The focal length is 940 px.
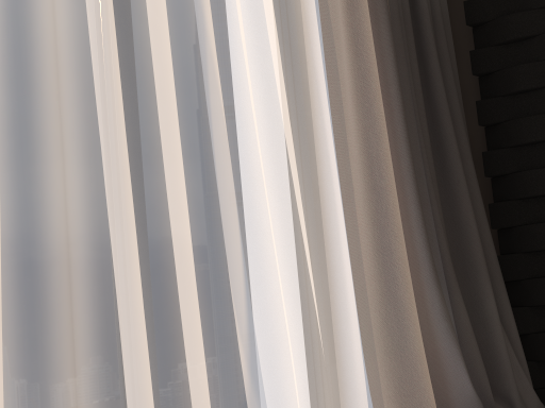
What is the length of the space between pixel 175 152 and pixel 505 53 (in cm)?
183

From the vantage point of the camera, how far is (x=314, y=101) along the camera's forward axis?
269cm

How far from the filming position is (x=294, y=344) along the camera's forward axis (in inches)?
98.3

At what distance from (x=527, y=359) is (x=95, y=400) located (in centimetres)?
199

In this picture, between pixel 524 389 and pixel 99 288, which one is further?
pixel 524 389

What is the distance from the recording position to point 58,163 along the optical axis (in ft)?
5.90

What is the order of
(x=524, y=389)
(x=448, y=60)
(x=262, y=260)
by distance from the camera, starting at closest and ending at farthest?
(x=262, y=260)
(x=524, y=389)
(x=448, y=60)

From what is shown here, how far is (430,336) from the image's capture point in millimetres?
2906

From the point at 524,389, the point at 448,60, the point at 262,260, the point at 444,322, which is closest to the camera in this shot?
the point at 262,260

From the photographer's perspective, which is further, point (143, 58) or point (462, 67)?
point (462, 67)

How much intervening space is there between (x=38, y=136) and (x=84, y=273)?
10.8 inches

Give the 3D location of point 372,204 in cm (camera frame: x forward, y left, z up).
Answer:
(286, -30, 0)

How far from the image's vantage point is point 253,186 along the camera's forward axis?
2.37 meters

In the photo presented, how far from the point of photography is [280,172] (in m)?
2.50

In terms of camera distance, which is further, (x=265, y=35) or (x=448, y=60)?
(x=448, y=60)

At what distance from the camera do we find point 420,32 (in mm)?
3339

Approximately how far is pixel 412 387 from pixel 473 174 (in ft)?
3.11

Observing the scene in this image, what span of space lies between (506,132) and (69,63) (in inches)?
78.3

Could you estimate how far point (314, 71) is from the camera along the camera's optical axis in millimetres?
2734

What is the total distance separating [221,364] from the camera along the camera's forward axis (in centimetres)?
219

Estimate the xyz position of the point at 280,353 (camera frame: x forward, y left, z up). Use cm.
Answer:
(237, -2, -37)

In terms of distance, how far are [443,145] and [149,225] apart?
153 cm

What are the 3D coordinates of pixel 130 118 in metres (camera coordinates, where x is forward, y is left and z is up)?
(2.04, 0.29, 0.18)
